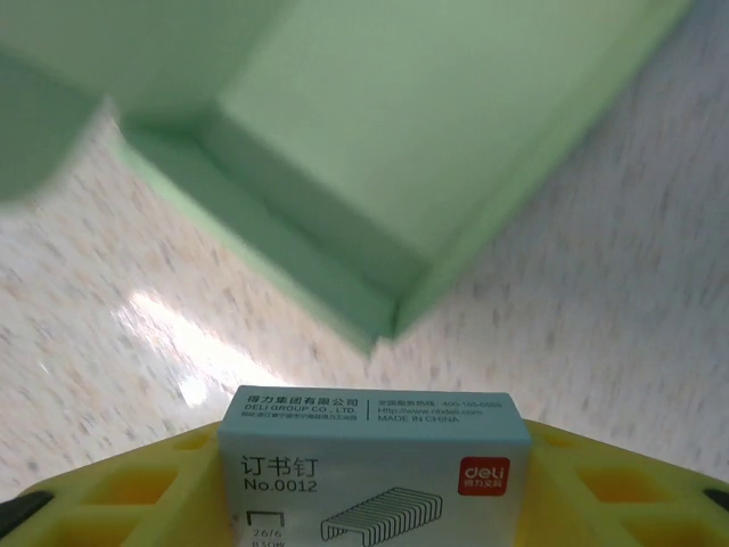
measured distance the staple box at pixel (x=376, y=457) to pixel (x=696, y=34) = 17 centimetres
measured distance pixel (x=16, y=343) to pixel (x=23, y=435) = 4 centimetres
measured distance pixel (x=607, y=255) to pixel (x=469, y=353) = 6 centimetres
measured distance pixel (x=91, y=399) to pixel (x=122, y=199) = 8 centimetres
estimated depth of the staple box at pixel (x=376, y=457) = 7 centimetres
